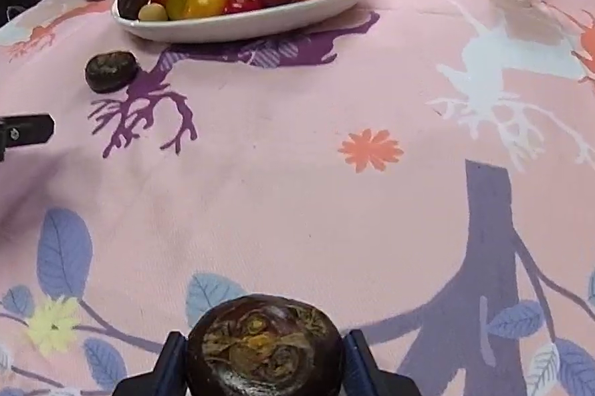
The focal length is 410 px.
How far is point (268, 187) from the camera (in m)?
0.198
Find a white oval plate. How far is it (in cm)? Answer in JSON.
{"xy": [290, 17], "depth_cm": 26.6}
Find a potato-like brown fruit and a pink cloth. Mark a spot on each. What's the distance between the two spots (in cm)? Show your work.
Potato-like brown fruit: at (264, 360), depth ≈ 10.4 cm
Pink cloth: at (546, 231), depth ≈ 15.8 cm
Offset in the image plane ≈ 13.3 cm
Depth offset = 15.8 − 10.4 = 5.4 cm
Distance = √(offset in the image plane² + depth offset²) = √(13.3² + 5.4²) = 14.4 cm
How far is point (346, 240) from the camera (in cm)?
17.3
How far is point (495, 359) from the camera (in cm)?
13.0
